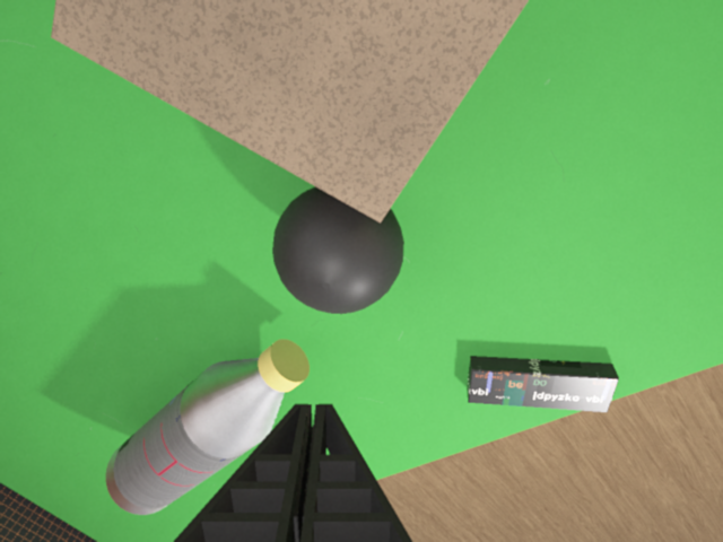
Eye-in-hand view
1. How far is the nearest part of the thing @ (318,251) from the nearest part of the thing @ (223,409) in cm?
5
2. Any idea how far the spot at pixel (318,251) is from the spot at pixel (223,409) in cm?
14
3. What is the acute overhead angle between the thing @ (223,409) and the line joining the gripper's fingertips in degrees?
48
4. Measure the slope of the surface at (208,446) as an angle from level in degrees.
2
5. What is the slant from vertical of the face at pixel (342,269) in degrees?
69
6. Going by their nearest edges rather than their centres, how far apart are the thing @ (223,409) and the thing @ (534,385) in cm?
10
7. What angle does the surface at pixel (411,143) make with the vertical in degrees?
90
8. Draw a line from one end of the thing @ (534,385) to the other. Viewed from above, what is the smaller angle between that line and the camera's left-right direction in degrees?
3
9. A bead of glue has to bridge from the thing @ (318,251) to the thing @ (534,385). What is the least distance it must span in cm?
9
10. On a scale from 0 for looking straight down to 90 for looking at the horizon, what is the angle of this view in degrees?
34
